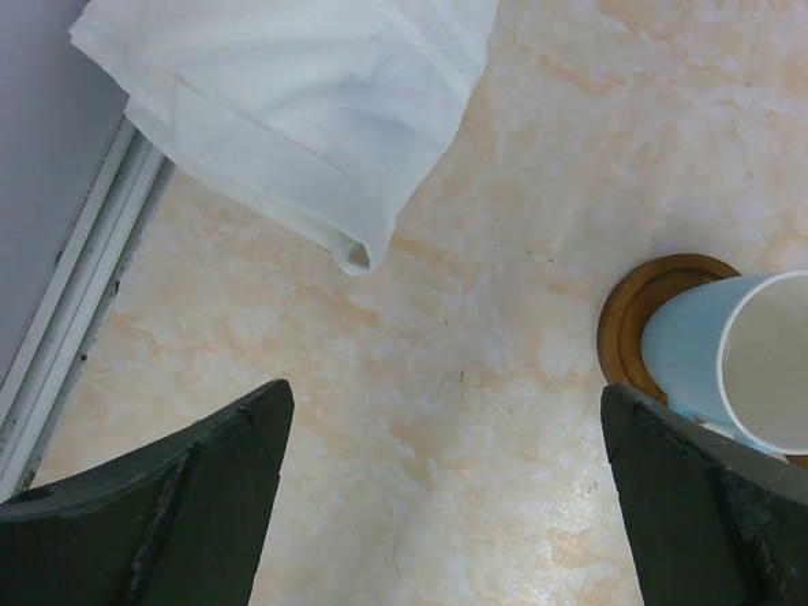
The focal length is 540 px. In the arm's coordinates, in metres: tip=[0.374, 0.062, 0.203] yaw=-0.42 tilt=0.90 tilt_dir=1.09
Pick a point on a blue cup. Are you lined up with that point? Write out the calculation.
Blue cup: at (771, 362)
Where the gripper would land, going straight down: (428, 366)
Gap right in the image ≈ 0.191 m
Gap up in the image ≈ 0.002 m
Image right, in the arm's axes = (cos(yaw), sin(yaw)) = (cos(-0.42), sin(-0.42)) = (0.913, -0.408)
Image up, in the arm's axes = (-sin(yaw), cos(yaw)) = (0.408, 0.913)
Move = gap right × image right + gap up × image up = 0.191 × (0.913, -0.408) + 0.002 × (0.408, 0.913) = (0.175, -0.076) m
Goal = tip + move = (0.374, 0.062) + (0.175, -0.076) = (0.549, -0.014) m
Distance to move = √(0.175² + (-0.076)²) = 0.191 m
Lined up (within 0.02 m)? 0.191 ≥ 0.02, so no
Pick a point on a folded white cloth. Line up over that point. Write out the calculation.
Folded white cloth: at (300, 96)
Where the gripper would land, going straight down: (428, 366)
Gap right in the image ≈ -0.072 m
Gap up in the image ≈ 0.153 m
Image right, in the arm's axes = (cos(yaw), sin(yaw)) = (cos(-0.42), sin(-0.42)) = (0.913, -0.408)
Image up, in the arm's axes = (-sin(yaw), cos(yaw)) = (0.408, 0.913)
Move = gap right × image right + gap up × image up = -0.072 × (0.913, -0.408) + 0.153 × (0.408, 0.913) = (-0.003, 0.169) m
Goal = tip + move = (0.374, 0.062) + (-0.003, 0.169) = (0.371, 0.231) m
Distance to move = √((-0.003)² + 0.169²) = 0.169 m
Already lined up (within 0.02 m)? 0.169 ≥ 0.02, so no
